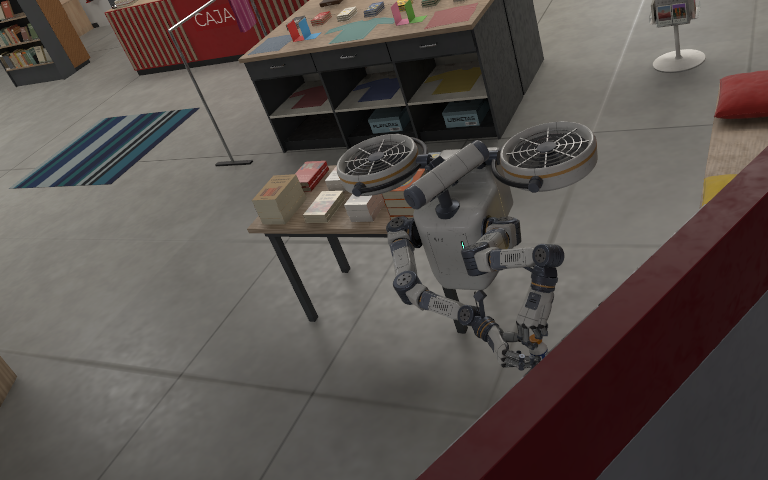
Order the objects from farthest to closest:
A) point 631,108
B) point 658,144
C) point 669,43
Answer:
point 669,43
point 631,108
point 658,144

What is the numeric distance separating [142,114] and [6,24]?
443.8 cm

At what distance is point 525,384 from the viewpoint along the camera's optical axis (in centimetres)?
86.5

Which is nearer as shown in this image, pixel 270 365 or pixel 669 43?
pixel 270 365

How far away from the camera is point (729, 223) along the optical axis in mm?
986

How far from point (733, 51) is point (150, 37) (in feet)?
22.73

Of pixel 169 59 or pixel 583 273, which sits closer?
pixel 583 273

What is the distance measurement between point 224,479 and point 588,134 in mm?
2345

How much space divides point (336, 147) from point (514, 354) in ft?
14.28

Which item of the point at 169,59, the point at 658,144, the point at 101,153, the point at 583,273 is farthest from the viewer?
the point at 169,59

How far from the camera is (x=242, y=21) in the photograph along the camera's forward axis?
642.9 centimetres

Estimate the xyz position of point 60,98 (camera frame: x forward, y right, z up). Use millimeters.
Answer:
(10061, -4529, 1981)

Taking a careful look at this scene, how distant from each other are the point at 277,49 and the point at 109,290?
7.286ft

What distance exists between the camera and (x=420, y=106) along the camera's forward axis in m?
5.57

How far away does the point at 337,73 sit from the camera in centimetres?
573.4

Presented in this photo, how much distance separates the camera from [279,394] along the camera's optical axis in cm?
375.7

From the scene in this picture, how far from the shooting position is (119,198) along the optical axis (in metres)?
6.53

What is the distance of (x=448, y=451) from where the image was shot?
820mm

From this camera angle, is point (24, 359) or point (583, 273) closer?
point (583, 273)

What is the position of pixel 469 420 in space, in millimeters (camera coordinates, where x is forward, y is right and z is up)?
(3234, 385, -812)

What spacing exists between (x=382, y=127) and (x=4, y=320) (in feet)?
10.48

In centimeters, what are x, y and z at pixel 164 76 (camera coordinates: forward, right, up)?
(934.8, -285.5, 212.7)

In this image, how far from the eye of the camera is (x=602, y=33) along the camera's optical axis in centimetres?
622.0
